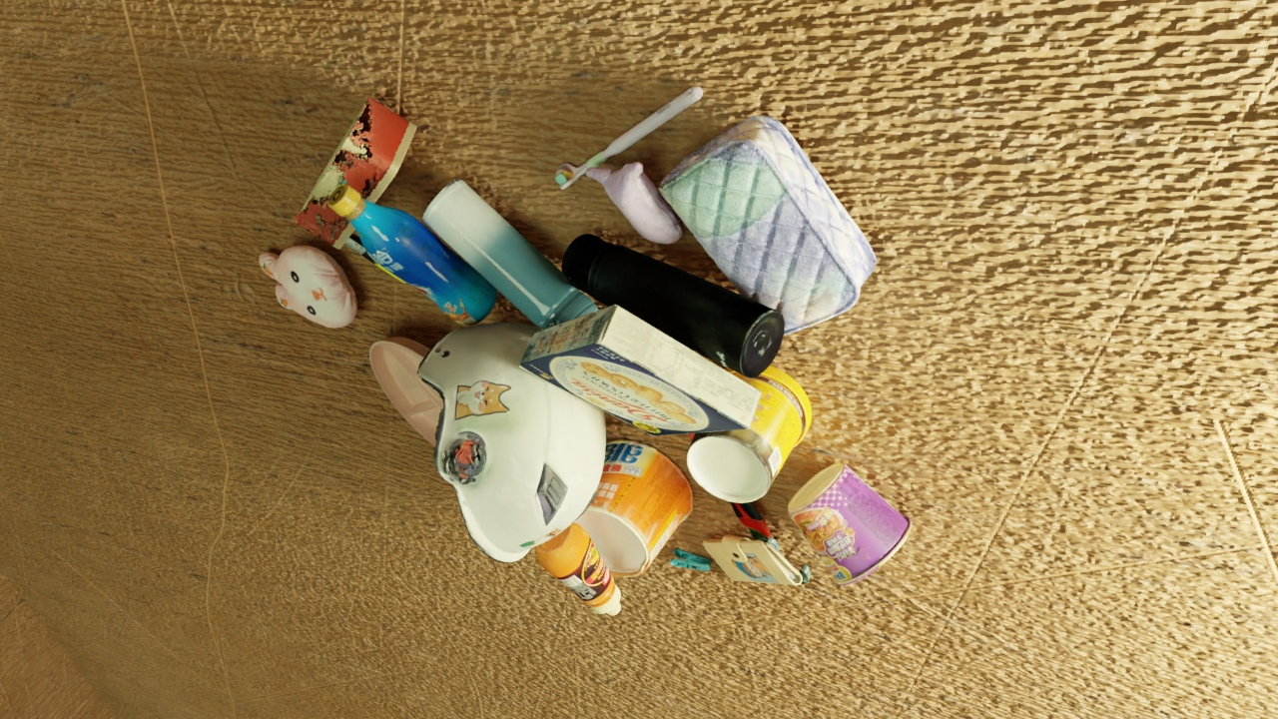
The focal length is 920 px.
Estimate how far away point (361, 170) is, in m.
0.969
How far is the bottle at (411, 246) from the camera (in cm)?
101.0
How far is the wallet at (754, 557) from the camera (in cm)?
115.6
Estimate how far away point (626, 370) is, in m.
0.893
